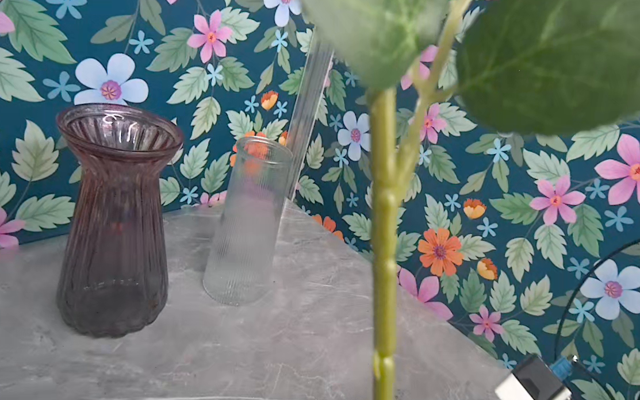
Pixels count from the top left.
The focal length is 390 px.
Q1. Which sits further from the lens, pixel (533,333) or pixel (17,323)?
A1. pixel (533,333)

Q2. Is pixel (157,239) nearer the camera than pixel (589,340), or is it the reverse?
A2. pixel (157,239)

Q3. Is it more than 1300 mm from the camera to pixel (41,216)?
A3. no

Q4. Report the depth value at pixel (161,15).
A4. approximately 555 mm

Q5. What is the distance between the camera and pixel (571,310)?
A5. approximately 553 mm

